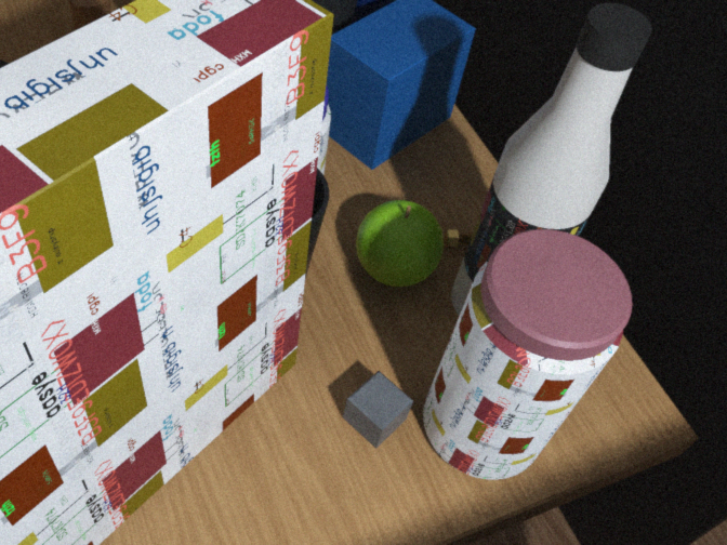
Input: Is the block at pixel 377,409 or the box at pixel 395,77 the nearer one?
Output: Going with the block.
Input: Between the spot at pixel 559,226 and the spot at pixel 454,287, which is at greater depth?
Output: The spot at pixel 454,287 lies farther out.
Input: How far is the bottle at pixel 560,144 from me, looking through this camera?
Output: Its depth is about 41.1 centimeters.
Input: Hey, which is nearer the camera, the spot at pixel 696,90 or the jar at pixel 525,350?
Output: Going with the jar at pixel 525,350.
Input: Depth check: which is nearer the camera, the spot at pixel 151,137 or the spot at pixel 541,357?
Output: The spot at pixel 151,137 is nearer the lens.
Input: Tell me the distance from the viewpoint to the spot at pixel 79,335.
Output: Somewhere near 28.5 centimeters.
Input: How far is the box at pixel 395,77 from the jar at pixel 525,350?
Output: Best guess: 25.8 centimeters.
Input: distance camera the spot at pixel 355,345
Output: 51.8 centimeters from the camera.
